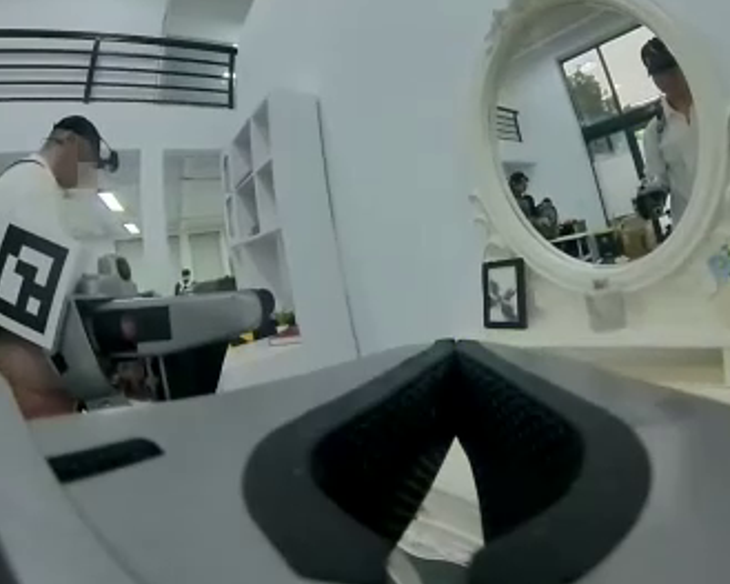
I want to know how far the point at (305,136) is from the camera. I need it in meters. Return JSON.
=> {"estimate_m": 1.54}
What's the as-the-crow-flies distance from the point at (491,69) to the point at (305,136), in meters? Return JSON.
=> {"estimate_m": 1.12}
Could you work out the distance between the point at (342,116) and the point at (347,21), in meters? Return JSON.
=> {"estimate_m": 0.44}
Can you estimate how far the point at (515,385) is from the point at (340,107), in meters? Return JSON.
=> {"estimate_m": 1.53}
